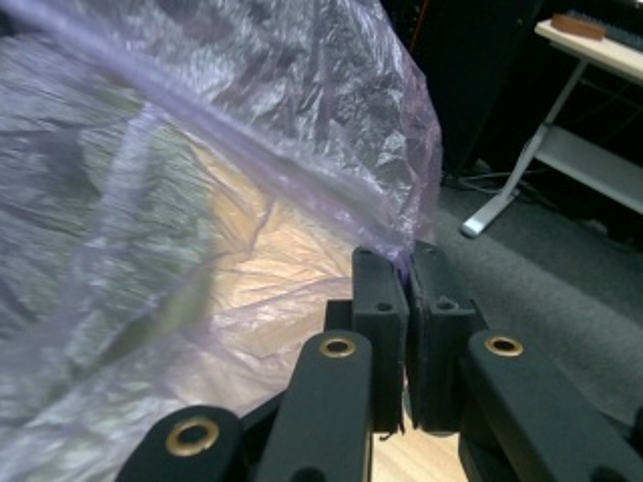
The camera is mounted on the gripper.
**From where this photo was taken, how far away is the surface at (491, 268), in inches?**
Approx. 59.0 in

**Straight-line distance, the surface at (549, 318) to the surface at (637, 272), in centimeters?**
Approx. 61.2 cm

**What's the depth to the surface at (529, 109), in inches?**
Approx. 64.5 in

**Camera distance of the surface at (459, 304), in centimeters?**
Approx. 7.8 cm

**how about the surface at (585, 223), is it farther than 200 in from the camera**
No

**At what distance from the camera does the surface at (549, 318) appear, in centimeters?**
Approx. 137.0 cm

